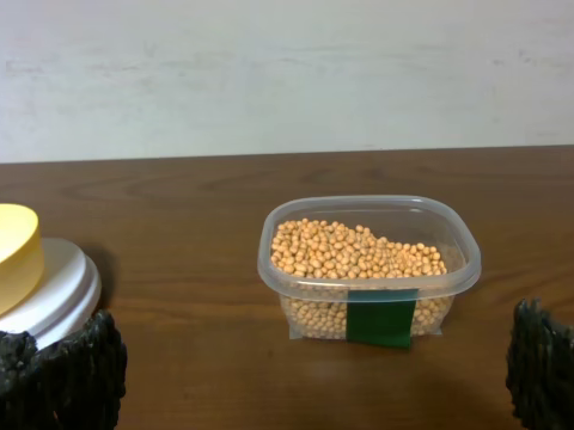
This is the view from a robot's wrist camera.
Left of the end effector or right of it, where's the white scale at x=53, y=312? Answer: Left
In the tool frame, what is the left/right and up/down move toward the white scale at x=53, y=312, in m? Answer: 0.189 m left, then 0.113 m down
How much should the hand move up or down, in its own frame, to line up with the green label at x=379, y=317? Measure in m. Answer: 0.104 m down
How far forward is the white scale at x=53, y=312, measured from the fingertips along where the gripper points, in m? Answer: 0.154 m
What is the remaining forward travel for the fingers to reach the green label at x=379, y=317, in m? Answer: 0.141 m
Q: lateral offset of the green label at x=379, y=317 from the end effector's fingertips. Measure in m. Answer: 0.048 m right
